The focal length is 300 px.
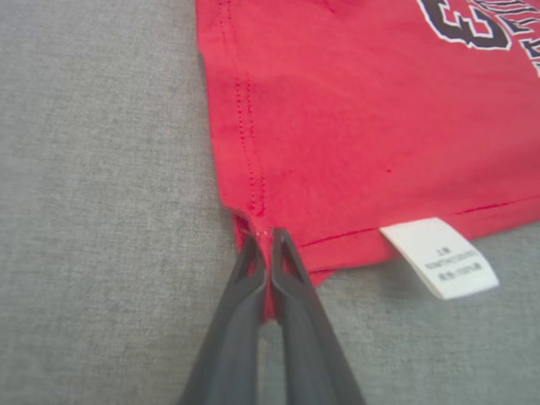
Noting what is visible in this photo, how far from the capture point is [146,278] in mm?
100

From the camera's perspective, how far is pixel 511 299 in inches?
4.68

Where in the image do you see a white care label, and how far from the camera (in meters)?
(440,258), 0.095 meters

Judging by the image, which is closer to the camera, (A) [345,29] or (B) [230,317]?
(B) [230,317]

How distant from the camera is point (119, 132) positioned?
122 millimetres

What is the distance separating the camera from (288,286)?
0.075 meters

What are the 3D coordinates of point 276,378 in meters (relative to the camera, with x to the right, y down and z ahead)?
(0.002, 0.055, 0.092)

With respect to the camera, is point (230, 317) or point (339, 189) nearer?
point (230, 317)

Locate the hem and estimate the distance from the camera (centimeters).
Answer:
(263, 165), 12.3 centimeters

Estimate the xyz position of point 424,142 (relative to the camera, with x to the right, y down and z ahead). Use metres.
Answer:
(0.074, -0.029, 0.142)

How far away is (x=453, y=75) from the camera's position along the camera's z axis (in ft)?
0.562

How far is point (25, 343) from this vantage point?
8.7 cm

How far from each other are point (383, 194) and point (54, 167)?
0.419ft

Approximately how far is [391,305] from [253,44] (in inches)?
5.42

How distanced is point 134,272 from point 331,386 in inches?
2.92

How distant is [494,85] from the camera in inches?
6.81

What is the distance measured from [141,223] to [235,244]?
0.034 metres

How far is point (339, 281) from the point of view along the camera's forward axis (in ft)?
0.365

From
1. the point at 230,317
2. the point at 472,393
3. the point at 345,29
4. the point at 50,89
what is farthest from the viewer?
the point at 345,29
